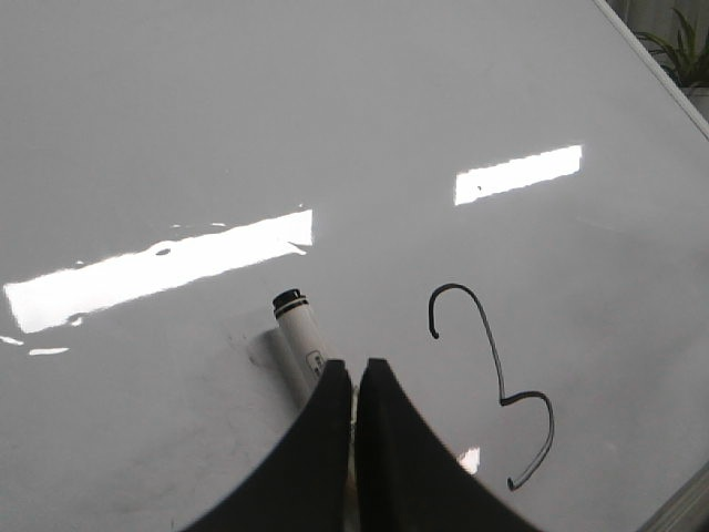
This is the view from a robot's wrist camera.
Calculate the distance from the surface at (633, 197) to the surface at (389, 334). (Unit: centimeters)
24.4

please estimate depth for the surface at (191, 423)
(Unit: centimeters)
21.1

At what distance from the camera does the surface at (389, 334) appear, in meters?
0.265

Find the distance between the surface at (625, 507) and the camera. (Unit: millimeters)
270

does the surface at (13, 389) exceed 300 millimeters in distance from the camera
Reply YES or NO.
NO

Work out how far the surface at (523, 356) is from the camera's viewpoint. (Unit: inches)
11.4

